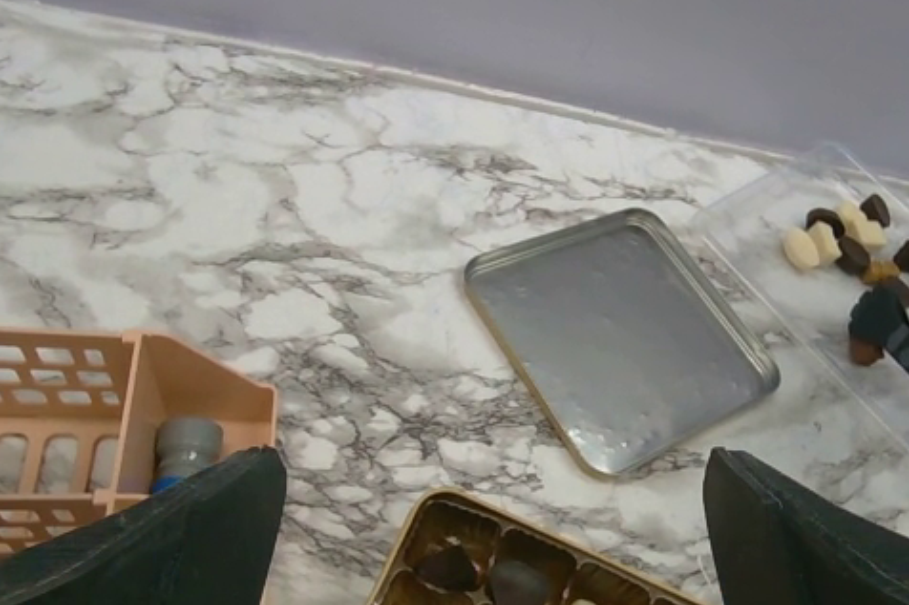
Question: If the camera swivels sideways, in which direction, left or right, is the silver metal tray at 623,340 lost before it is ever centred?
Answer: Left.

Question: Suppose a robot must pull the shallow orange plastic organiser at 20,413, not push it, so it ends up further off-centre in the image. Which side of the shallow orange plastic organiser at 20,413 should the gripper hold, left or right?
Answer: Left.

